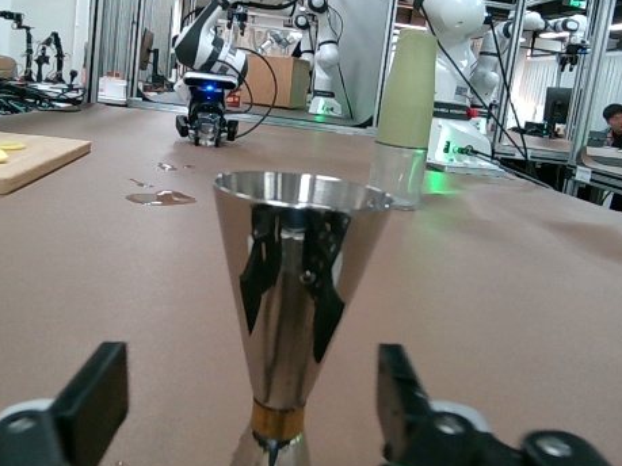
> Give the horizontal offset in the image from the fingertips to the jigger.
1.3 cm to the right.
